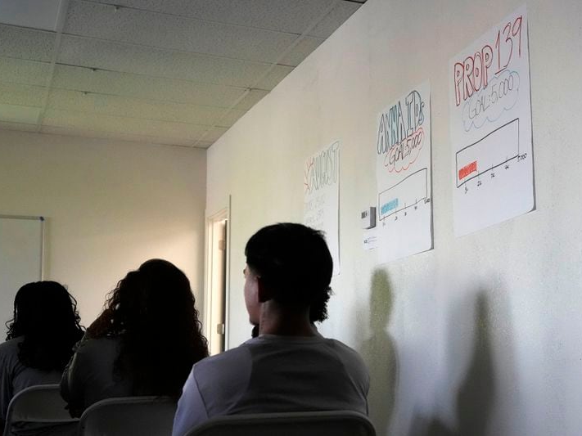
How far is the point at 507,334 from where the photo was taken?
6.72 ft

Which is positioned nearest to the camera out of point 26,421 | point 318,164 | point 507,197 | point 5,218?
point 507,197

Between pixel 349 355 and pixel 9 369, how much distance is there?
179 centimetres

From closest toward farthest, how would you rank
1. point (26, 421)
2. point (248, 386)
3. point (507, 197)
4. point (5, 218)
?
point (248, 386), point (507, 197), point (26, 421), point (5, 218)

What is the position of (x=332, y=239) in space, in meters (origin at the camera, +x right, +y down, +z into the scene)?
(0.19, 0.10, 3.32)

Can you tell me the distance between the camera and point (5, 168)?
16.9ft

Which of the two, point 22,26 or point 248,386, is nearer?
point 248,386

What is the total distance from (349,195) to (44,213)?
114 inches

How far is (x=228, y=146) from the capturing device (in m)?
5.09

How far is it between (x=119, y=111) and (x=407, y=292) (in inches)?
109

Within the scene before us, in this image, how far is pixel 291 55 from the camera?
371 centimetres

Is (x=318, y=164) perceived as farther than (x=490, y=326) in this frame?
Yes

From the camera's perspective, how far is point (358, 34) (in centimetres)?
315

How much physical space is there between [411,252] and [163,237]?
323 centimetres

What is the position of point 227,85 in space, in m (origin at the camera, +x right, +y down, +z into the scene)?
(-0.37, -0.77, 4.16)

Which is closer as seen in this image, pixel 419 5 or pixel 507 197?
pixel 507 197

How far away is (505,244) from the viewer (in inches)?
81.8

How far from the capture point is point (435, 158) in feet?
8.19

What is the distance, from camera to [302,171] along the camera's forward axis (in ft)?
12.3

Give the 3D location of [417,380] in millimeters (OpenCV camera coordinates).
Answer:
(450, 582, 2545)

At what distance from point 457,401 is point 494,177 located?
73cm

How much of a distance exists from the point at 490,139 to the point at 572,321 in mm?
621

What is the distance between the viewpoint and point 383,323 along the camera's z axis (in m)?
2.81
